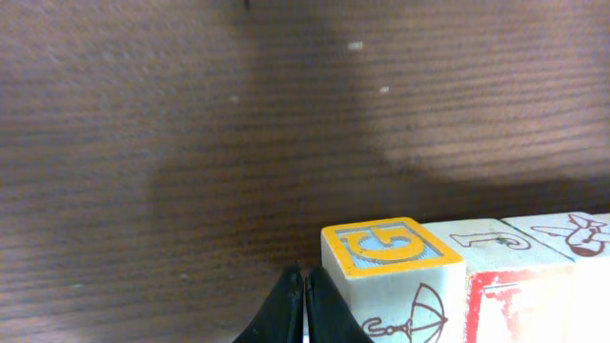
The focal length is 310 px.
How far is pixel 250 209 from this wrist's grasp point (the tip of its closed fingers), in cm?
2.8

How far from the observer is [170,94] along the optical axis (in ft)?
0.313

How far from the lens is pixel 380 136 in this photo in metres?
0.106

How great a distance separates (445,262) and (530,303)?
31 mm

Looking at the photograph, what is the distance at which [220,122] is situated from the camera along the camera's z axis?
98 mm

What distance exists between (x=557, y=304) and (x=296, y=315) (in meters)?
0.074

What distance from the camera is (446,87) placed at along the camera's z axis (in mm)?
110

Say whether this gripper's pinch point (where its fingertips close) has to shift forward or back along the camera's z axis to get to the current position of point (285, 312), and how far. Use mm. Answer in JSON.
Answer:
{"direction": "back", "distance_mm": 30}

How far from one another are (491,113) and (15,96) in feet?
0.505

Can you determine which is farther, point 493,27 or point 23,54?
point 493,27

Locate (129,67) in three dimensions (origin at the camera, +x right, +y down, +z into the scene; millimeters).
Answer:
(-54, -32, 94)

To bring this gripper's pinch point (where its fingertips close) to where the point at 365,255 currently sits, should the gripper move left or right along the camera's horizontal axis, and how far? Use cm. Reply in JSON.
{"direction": "right", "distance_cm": 1.7}

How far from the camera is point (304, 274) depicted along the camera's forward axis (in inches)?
4.04

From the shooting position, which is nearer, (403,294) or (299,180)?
(403,294)

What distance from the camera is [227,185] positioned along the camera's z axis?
0.323ft

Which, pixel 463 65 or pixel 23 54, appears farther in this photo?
pixel 463 65

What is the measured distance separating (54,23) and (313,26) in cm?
7.7

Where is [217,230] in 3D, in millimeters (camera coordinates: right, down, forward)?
(-28, 18, 98)

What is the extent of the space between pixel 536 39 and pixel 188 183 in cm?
13.6

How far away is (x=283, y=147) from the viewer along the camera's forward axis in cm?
10.1

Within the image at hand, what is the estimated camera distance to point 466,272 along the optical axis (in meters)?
0.081

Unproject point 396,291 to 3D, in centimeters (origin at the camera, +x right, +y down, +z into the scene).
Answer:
(2.2, 2.9, 7.6)

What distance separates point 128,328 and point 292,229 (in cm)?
5.9

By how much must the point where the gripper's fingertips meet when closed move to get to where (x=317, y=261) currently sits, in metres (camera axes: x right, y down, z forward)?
(0.005, -0.004, 0.008)

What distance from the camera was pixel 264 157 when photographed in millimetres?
100
